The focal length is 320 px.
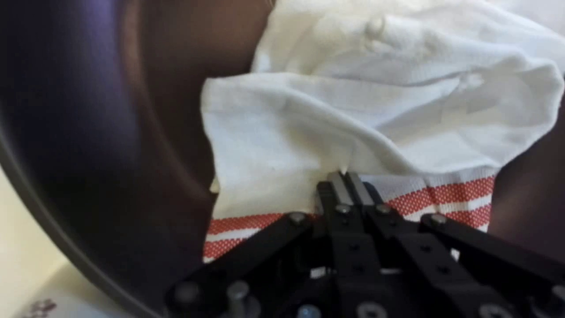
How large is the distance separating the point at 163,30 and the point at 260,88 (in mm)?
66

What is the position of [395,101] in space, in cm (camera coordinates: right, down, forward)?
(4.9, -2.6, 14.2)

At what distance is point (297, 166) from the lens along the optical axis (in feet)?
0.511

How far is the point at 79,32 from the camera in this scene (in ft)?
0.499

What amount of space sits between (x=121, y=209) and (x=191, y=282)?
9.8 centimetres

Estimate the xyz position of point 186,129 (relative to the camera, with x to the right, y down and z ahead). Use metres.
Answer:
(-0.053, -0.017, 0.178)

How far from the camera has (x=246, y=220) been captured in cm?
15.8

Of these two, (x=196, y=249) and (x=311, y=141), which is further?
(x=196, y=249)

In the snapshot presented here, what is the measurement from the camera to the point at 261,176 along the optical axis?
6.12 inches

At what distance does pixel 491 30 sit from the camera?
141 mm

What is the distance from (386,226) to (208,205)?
106mm

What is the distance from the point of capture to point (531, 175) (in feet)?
0.594

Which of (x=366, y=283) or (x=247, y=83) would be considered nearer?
(x=366, y=283)

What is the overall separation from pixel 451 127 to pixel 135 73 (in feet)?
0.517

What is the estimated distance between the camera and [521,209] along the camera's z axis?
17.9 centimetres

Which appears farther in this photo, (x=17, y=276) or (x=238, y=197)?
(x=17, y=276)

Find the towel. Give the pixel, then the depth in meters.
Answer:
(273, 128), 0.150 meters

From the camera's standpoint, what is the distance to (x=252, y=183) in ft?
0.511
